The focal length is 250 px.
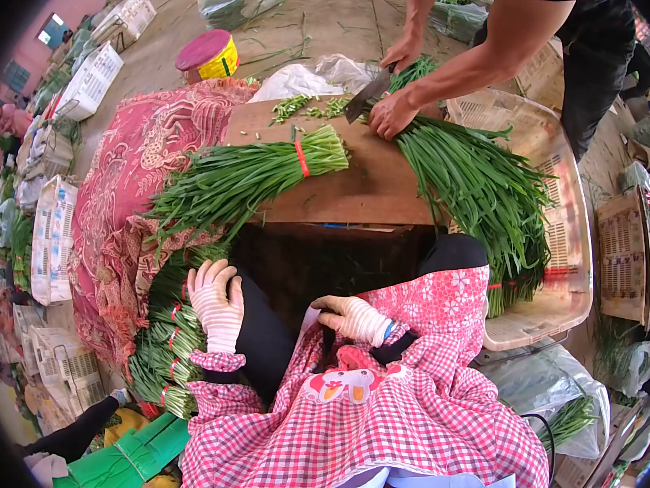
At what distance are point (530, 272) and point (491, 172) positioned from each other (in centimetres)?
54.2

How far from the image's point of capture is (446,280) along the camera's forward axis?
0.384 meters

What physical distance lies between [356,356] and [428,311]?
0.151m

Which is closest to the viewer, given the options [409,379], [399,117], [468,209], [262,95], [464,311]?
[409,379]

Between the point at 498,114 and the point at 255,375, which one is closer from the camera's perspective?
the point at 255,375

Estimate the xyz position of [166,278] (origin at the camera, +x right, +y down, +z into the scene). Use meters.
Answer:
(-0.537, 0.113, 0.714)

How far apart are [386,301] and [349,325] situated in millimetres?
246

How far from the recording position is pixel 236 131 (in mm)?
631

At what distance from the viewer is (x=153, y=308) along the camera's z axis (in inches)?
27.10

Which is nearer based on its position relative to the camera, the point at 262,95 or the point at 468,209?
the point at 468,209

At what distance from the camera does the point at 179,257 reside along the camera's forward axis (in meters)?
0.706

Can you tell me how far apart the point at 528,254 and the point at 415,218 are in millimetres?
501

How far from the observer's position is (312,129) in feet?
1.971

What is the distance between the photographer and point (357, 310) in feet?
1.357

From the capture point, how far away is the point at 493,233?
42.3 centimetres

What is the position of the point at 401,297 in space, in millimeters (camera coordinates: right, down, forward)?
(178, 126, 553)

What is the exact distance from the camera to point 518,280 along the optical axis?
0.690 metres

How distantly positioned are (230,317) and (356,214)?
350mm

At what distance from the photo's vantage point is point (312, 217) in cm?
57.1

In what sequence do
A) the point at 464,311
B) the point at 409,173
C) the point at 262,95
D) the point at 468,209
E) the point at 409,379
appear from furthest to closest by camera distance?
the point at 262,95 → the point at 409,173 → the point at 468,209 → the point at 464,311 → the point at 409,379

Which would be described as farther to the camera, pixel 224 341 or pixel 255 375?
pixel 255 375

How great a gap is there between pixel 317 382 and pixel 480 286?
1.020 feet

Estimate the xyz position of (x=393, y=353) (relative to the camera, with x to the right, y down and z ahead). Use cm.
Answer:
(11.2, 18.3, 37.6)
